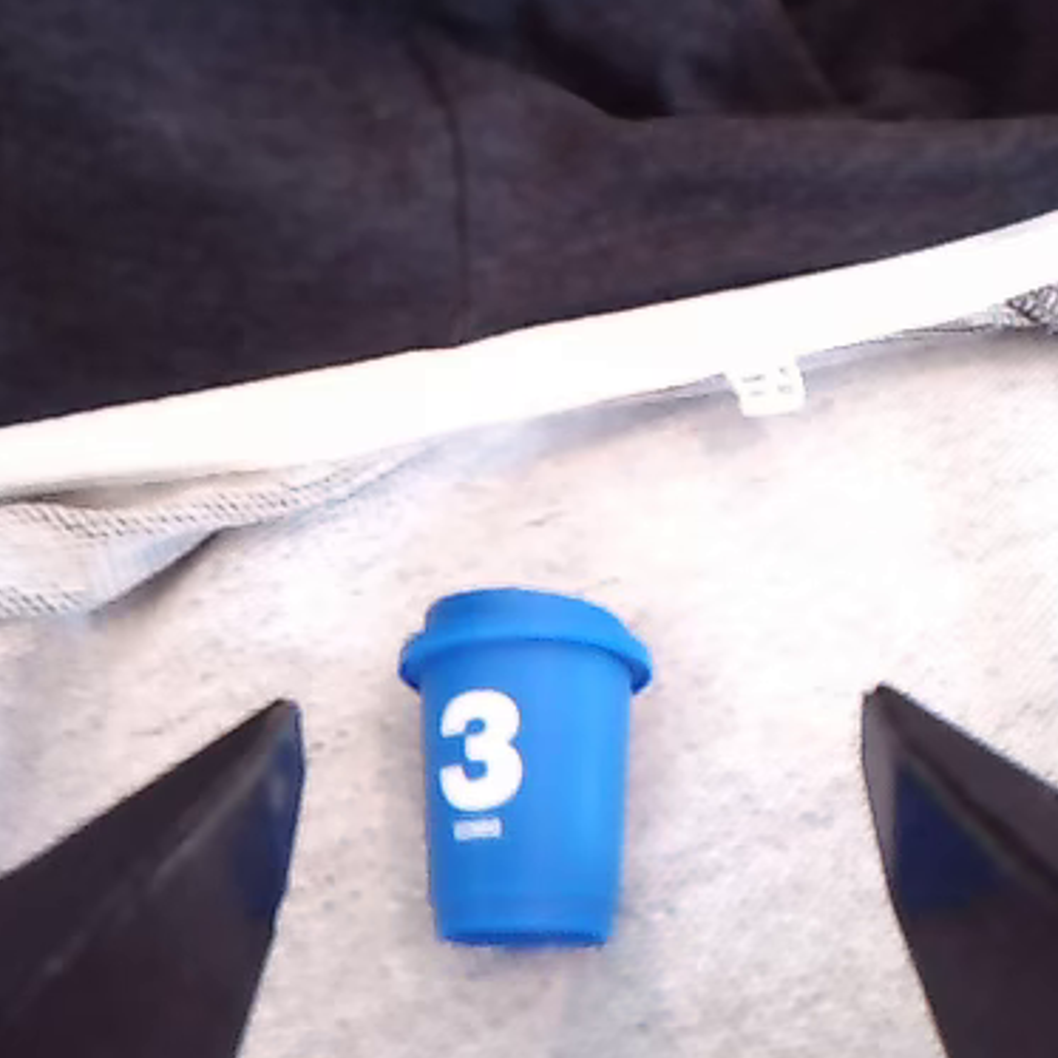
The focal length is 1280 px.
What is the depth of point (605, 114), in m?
0.22
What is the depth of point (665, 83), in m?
0.23
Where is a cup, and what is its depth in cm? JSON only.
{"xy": [526, 676], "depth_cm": 18.0}
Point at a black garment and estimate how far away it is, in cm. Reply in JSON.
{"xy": [58, 83], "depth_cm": 17.6}
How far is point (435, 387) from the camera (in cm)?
21.2
